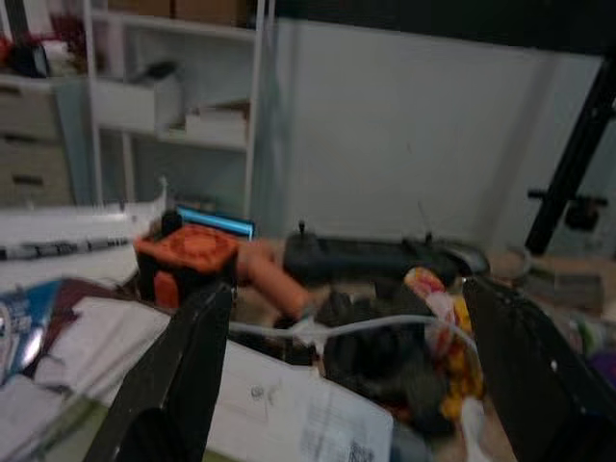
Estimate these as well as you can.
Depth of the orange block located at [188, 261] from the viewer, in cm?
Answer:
I'd say 32.0 cm.
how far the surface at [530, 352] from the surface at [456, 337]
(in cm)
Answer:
About 26.6 cm, straight-line.
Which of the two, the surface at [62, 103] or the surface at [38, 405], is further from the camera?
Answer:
The surface at [62, 103], I'd say.
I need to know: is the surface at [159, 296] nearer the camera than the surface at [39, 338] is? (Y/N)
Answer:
N
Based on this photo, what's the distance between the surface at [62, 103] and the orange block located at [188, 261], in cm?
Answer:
Looks like 106.3 cm.
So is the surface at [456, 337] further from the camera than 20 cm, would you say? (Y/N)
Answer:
Y
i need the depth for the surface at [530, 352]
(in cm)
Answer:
It's roughly 7.5 cm from the lens.
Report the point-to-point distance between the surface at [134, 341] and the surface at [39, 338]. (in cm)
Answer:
Straight line: 8.3 cm.
